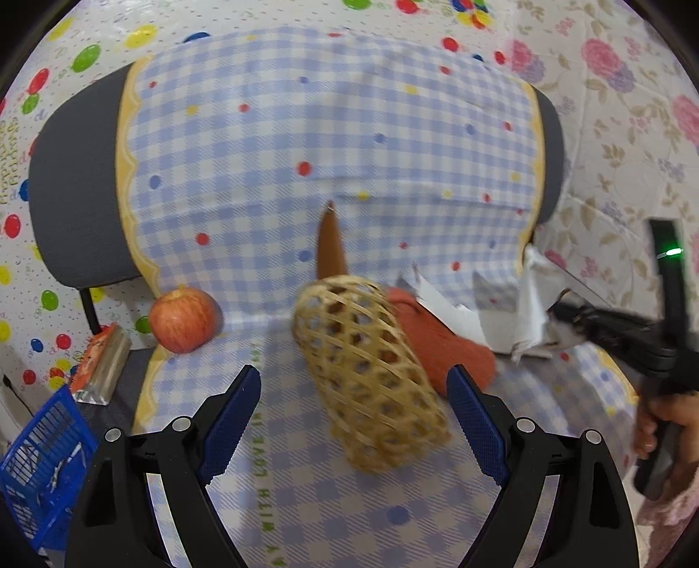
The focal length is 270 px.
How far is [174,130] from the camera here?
18.5 centimetres

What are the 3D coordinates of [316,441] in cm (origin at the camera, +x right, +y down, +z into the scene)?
(-2.7, 10.9, 18.4)

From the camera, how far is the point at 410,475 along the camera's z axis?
0.161 metres

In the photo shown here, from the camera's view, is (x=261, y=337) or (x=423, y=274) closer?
(x=261, y=337)

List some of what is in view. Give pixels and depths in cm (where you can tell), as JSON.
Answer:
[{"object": "brown pointed stick", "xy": [330, 245], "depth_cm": 28.1}, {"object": "red apple", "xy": [181, 319], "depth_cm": 23.7}, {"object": "blue plastic basket", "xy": [39, 463]}, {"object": "woven bamboo basket", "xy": [371, 367], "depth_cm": 15.4}, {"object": "small packet", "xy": [101, 367]}]

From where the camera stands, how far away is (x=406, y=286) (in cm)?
36.4

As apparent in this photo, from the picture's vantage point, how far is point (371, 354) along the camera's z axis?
16.0 cm

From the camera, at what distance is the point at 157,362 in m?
0.247

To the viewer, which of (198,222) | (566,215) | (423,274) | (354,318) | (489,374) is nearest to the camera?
(354,318)

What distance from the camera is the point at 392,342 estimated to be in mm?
175

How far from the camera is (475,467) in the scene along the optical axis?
15.9 cm

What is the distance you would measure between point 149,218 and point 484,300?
1.411 ft

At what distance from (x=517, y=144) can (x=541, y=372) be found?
318 millimetres

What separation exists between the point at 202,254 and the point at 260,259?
0.218ft

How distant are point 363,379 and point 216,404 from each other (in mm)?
89

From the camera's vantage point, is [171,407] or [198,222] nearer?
[171,407]

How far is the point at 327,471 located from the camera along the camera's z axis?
0.163 meters

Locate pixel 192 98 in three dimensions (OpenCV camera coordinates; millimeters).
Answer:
(-157, -197, 176)
